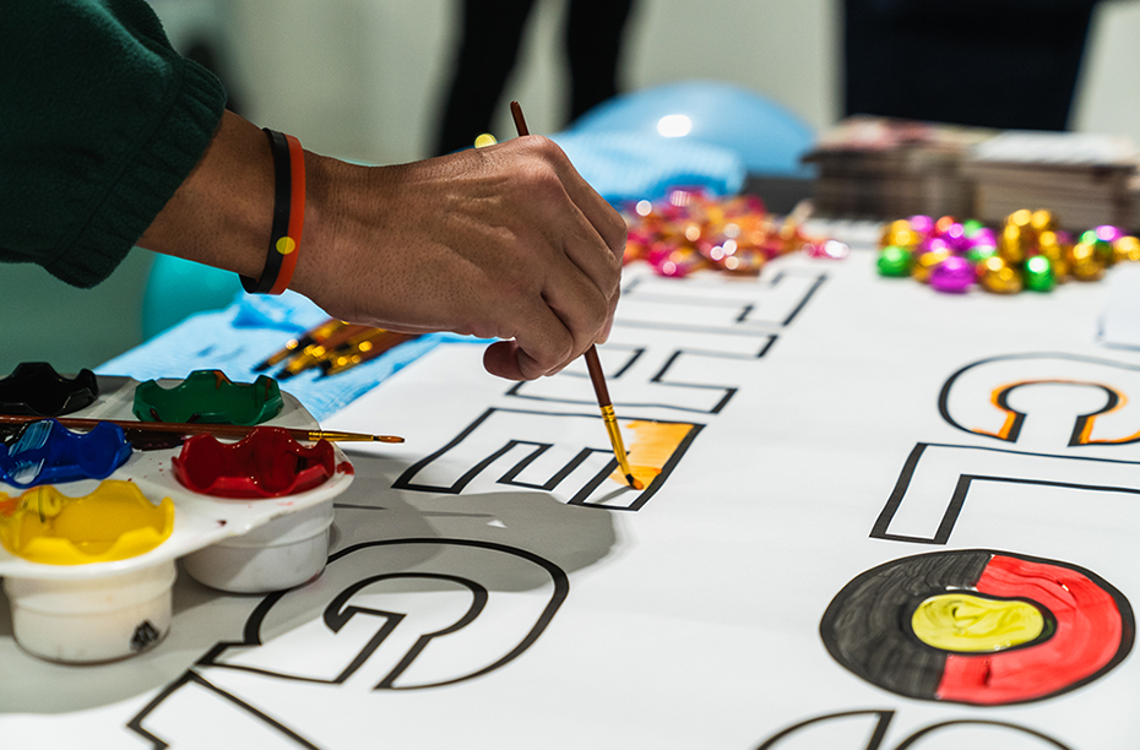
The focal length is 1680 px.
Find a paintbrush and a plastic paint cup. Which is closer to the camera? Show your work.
Paintbrush: pixel (592, 363), depth ≈ 69.4 cm
Plastic paint cup: pixel (267, 554), depth ≈ 58.5 cm
Depths: 58.5 < 69.4
Closer to the camera: plastic paint cup
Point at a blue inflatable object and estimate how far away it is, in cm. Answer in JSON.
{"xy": [709, 123], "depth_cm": 131.3}
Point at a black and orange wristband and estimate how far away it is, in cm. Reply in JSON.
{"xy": [283, 216], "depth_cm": 60.5}
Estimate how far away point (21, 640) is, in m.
0.556
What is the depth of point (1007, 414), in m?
0.753
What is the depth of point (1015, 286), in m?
0.949
